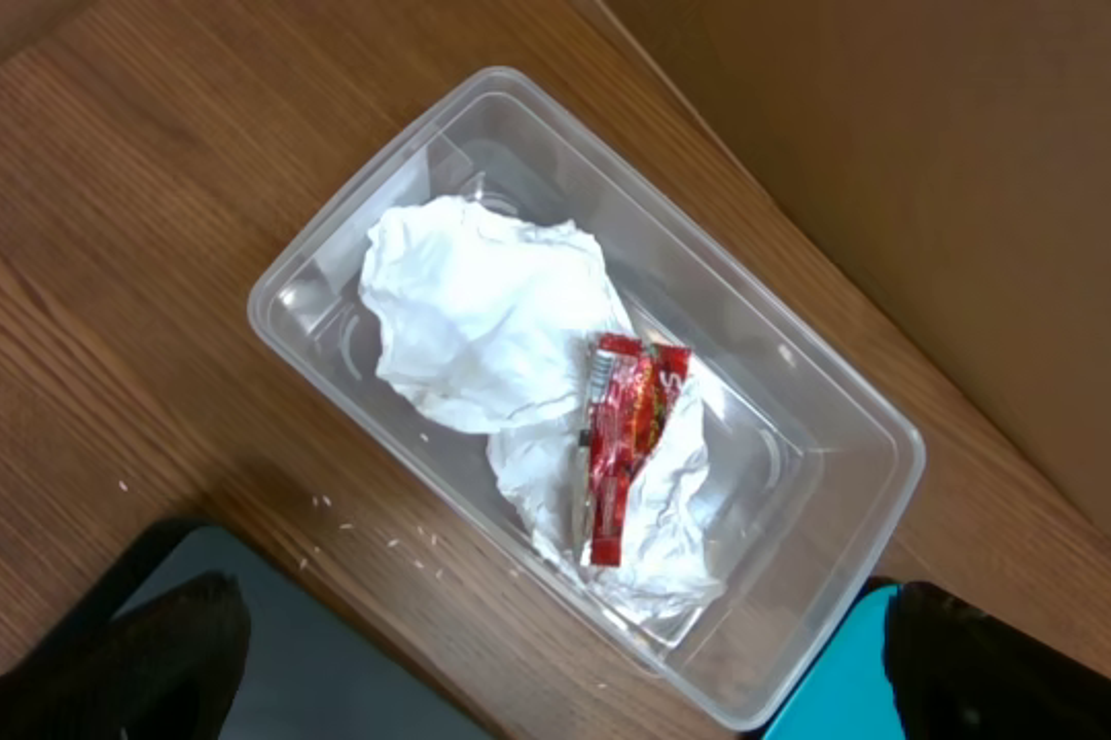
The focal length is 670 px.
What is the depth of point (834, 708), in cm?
43.5
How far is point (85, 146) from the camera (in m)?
0.391
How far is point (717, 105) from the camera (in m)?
0.473
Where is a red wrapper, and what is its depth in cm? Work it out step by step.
Position in the image: (618, 445)
Endpoints: (613, 566), (643, 340)
Size in the image = sqrt((643 - 613)^2 + (566 - 340)^2) = 228 px
Actual size ≈ 13.4 cm
Distance = focal length * actual size / size in the image = 670 * 13.4 / 228 = 39.4 cm
